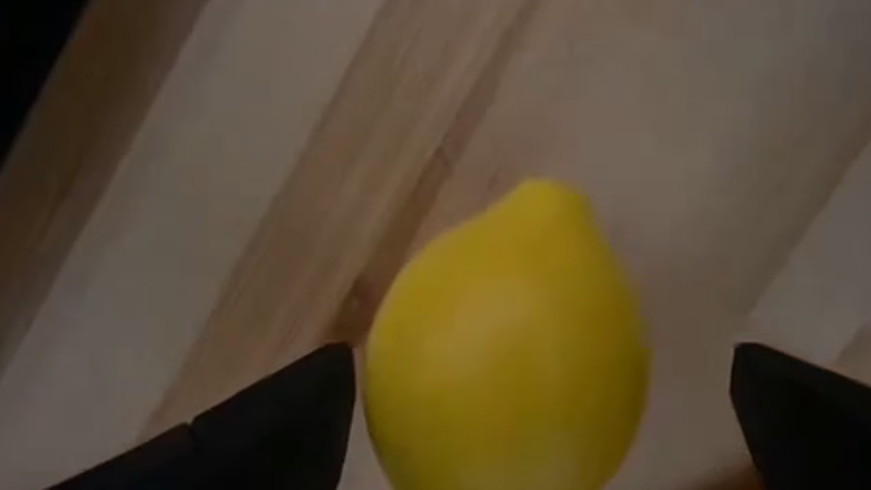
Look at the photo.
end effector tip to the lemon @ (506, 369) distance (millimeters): 16
